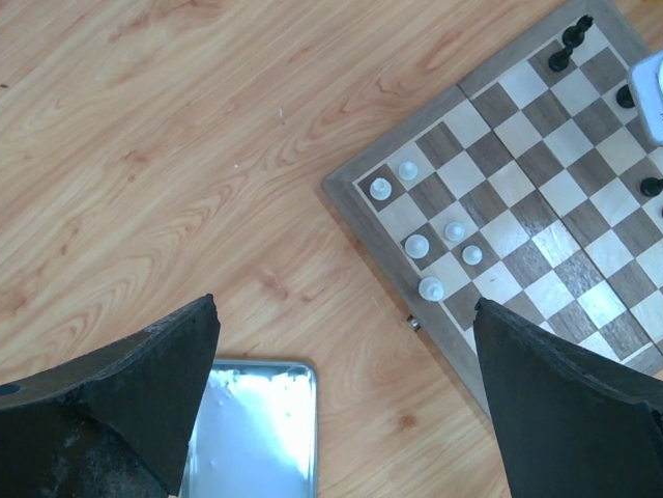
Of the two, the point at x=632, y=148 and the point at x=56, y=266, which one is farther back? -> The point at x=56, y=266
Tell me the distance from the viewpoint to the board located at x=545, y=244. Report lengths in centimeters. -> 36.1 cm
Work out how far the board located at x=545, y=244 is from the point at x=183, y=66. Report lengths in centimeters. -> 36.6 cm
